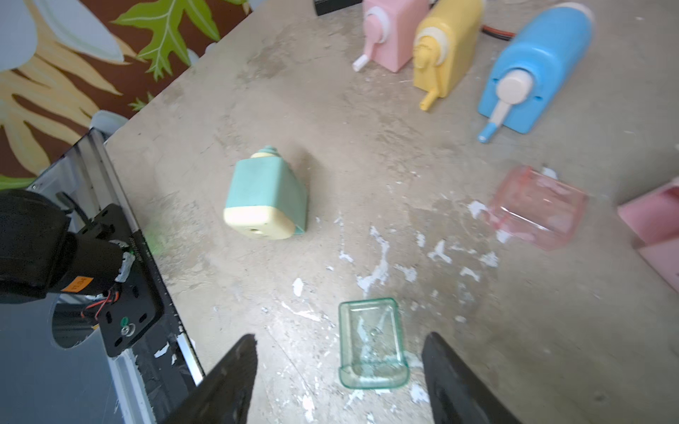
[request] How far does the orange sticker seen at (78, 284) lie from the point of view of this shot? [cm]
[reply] It's roughly 26.0 cm from the lens.
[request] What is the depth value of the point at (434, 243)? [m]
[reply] About 0.241 m from the camera.
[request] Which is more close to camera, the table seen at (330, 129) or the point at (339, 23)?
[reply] The table seen at (330, 129) is closer to the camera.
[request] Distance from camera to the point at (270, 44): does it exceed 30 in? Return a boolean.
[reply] false
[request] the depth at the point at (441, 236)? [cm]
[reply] I'd estimate 24.1 cm.
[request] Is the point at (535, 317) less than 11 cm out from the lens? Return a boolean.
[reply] false
